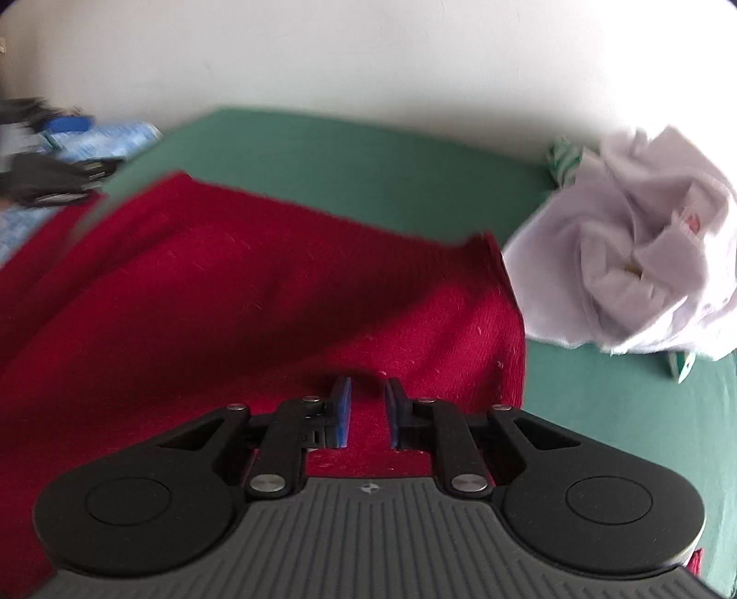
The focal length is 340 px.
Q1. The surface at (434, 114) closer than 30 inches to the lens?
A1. Yes.

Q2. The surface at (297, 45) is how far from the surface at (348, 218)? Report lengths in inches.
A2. 14.1 inches.

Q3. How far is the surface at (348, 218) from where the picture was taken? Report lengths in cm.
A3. 30.1 centimeters.

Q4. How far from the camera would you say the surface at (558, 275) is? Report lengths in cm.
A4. 22.3 centimeters.

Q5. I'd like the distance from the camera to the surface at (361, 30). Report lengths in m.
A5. 0.381 meters.

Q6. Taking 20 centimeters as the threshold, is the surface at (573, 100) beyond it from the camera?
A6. Yes.

